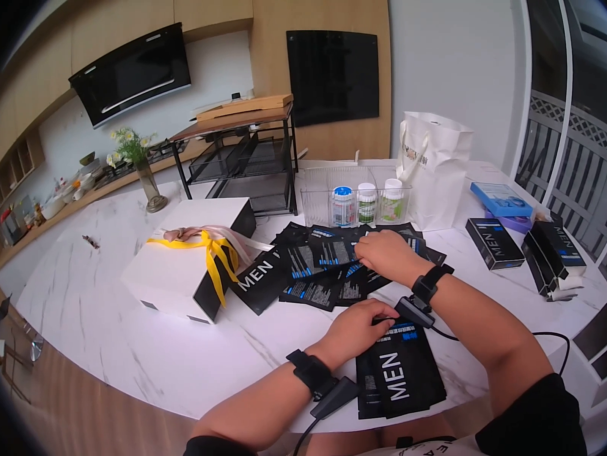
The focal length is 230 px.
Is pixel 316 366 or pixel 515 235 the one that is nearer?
pixel 316 366

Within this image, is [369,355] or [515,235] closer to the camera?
[369,355]

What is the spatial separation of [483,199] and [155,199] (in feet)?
3.677

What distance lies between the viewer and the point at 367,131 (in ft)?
4.800

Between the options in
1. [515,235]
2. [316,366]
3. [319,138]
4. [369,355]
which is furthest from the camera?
[319,138]

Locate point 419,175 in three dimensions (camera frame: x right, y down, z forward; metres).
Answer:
(0.262, -0.120, 0.476)

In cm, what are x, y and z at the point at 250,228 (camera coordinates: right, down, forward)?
(-13.1, 0.2, 56.4)

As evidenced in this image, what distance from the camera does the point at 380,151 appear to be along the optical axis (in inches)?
54.17

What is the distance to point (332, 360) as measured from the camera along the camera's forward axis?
0.260 m

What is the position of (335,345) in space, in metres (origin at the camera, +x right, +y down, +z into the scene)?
(0.038, 0.151, 0.271)

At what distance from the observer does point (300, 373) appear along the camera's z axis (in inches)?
9.50

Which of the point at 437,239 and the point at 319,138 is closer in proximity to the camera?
the point at 437,239

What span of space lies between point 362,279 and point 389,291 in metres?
0.057

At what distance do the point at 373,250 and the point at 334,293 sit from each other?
0.108 metres

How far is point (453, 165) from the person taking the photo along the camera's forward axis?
41.7 cm

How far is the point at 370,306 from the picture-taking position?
315 mm

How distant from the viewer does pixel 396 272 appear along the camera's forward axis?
32.9 centimetres

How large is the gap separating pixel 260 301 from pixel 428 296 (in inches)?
11.21

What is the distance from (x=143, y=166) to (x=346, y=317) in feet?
2.697

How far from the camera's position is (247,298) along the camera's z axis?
16.38 inches

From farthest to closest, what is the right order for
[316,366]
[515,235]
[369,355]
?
[515,235]
[369,355]
[316,366]

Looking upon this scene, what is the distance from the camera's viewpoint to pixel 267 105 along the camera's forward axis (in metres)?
0.576

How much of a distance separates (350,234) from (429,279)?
250 mm
